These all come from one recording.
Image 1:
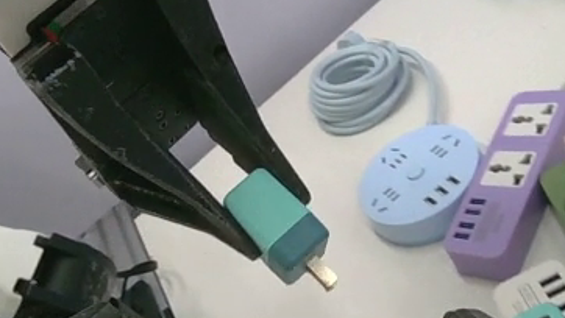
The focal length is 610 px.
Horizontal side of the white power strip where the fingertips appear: left
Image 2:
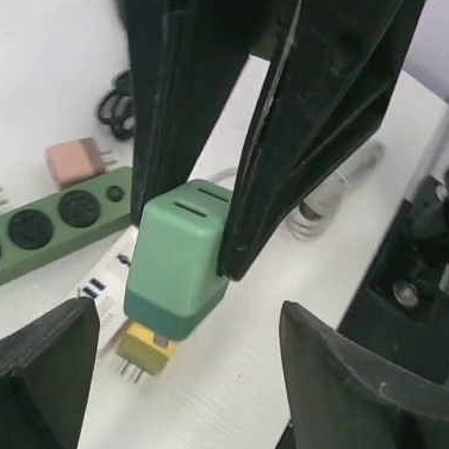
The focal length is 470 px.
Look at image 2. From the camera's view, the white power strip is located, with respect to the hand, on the left.
